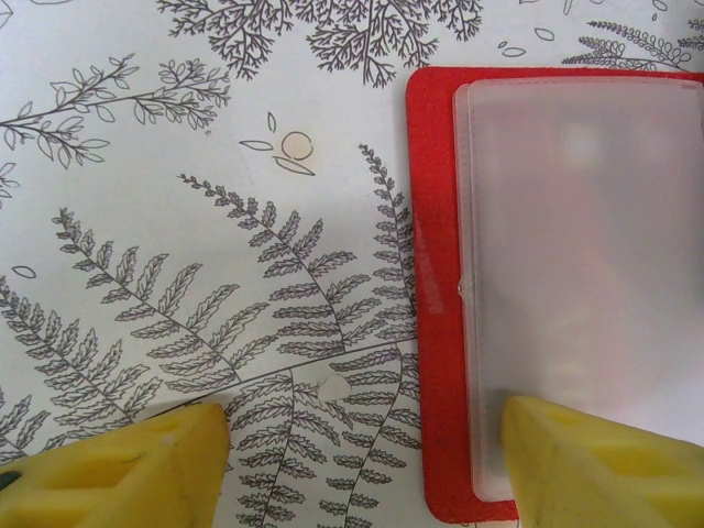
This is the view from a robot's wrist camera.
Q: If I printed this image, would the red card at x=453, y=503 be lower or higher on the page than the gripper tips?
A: Lower.
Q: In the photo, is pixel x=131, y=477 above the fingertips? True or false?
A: False.
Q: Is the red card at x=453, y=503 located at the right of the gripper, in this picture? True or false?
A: True.
